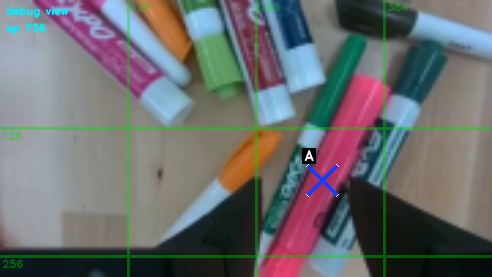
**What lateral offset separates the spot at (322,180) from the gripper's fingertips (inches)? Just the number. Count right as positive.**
0.4

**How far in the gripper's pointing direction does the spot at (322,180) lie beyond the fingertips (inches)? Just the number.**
0.9

